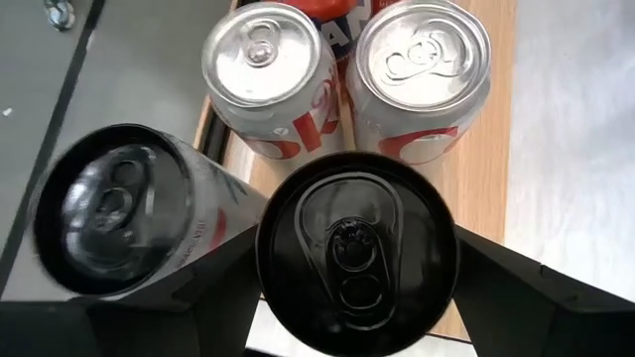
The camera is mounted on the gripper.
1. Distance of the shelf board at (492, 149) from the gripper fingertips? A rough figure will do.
18 cm
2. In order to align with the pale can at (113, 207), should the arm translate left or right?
left
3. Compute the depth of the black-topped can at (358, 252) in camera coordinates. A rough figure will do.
9 cm
